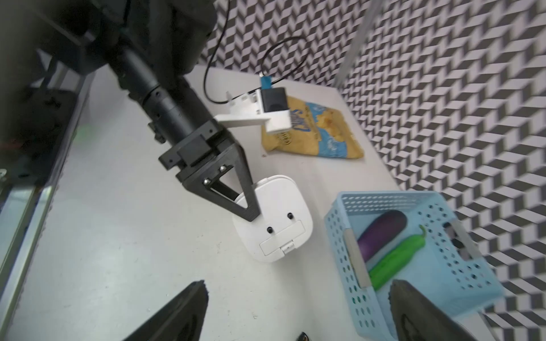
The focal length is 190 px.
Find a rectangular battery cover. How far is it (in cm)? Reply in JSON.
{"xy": [282, 239], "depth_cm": 19.9}
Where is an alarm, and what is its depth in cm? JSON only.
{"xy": [280, 203], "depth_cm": 20.0}
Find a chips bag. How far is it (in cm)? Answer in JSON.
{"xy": [313, 132], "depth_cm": 52.8}
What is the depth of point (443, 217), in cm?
42.3
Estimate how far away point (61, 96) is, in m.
0.353
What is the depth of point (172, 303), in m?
0.073
